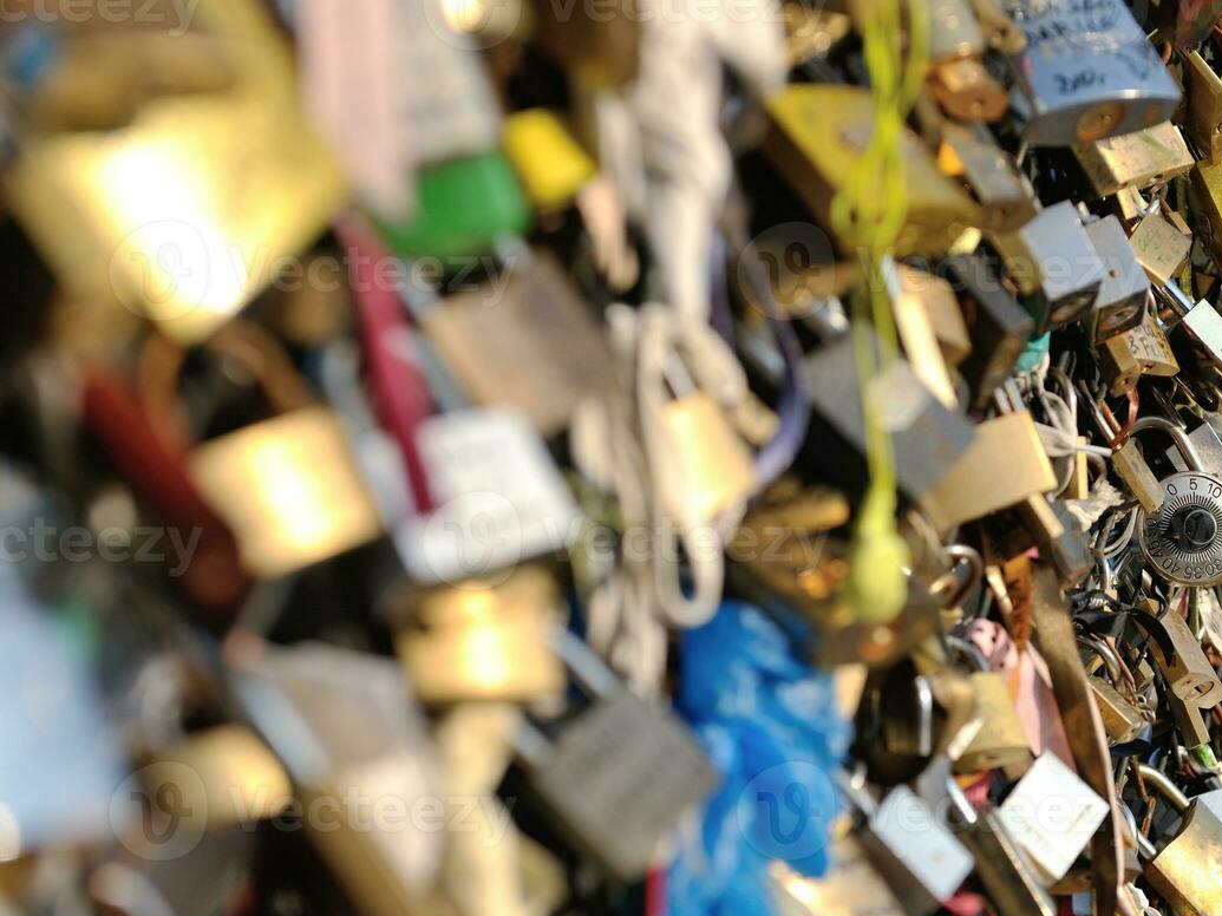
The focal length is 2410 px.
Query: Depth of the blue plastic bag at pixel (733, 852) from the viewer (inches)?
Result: 31.6 in.
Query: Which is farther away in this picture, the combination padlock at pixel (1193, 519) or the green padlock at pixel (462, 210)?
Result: The combination padlock.
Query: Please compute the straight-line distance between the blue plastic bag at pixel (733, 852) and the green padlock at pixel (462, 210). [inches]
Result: 9.0 in.
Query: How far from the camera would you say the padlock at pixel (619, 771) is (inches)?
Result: 29.6 in.
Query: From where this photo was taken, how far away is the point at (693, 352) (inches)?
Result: 31.0 in.
